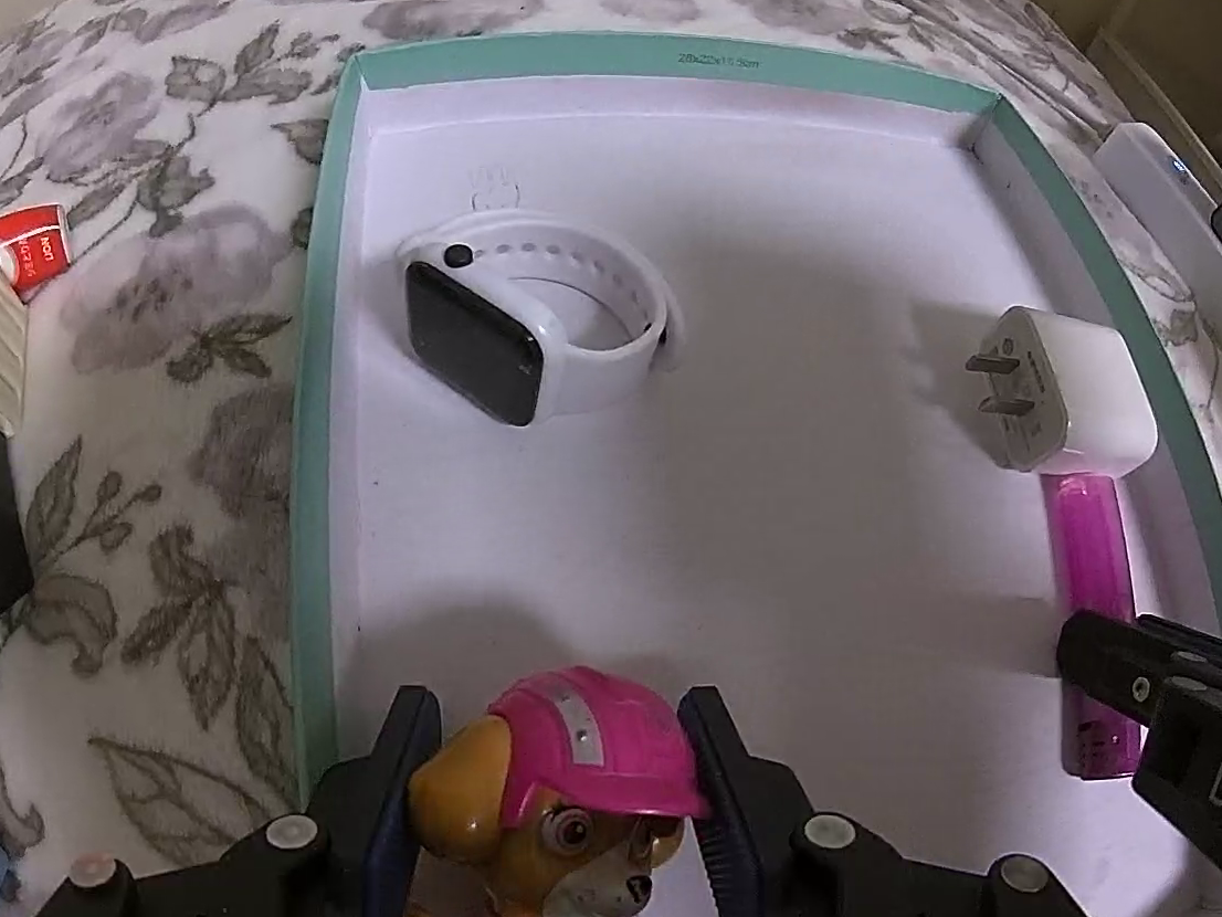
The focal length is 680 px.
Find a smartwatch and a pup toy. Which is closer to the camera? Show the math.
Smartwatch: pixel (484, 333), depth ≈ 12.7 cm
Pup toy: pixel (569, 792), depth ≈ 8.6 cm
Comparison: 8.6 < 12.7
Answer: pup toy
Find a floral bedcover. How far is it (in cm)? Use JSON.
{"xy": [165, 104], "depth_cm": 19.8}
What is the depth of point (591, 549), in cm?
14.1
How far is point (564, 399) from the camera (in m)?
0.14
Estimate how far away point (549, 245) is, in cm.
15.2
